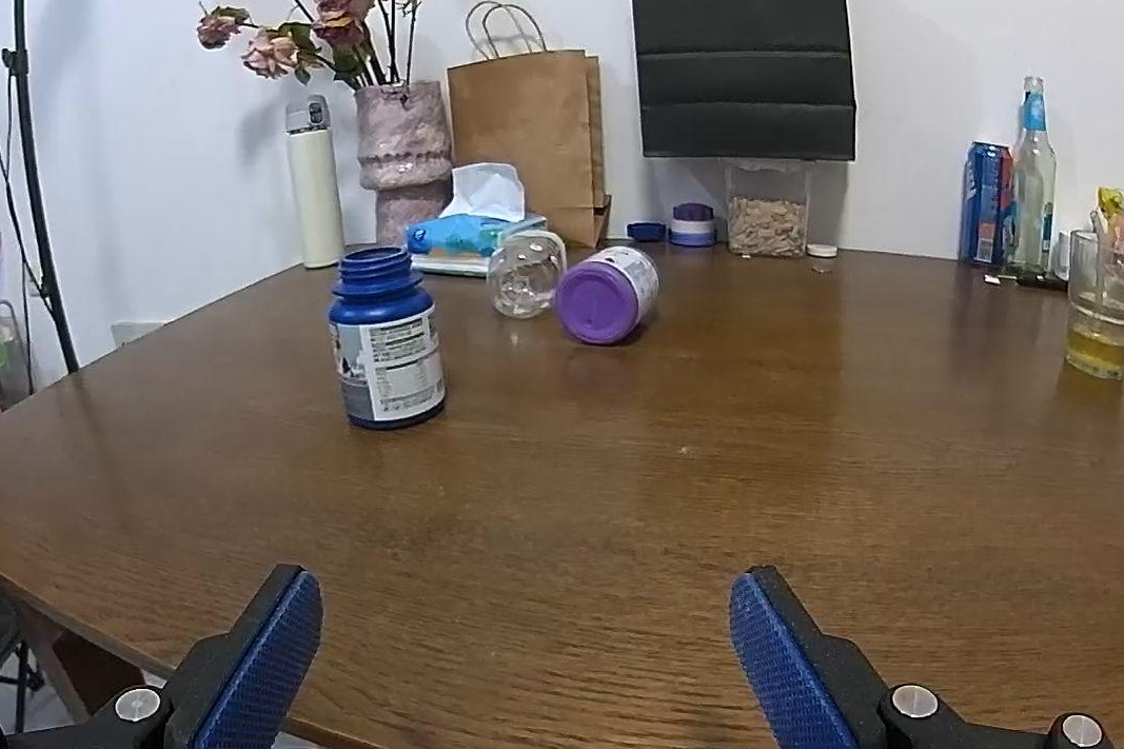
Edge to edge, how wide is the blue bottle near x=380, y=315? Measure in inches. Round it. about 2 inches
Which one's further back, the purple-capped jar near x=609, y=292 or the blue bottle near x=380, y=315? the purple-capped jar
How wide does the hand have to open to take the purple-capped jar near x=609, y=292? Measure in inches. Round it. about 3 inches
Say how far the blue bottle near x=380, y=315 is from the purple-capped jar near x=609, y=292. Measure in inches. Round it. about 7 inches
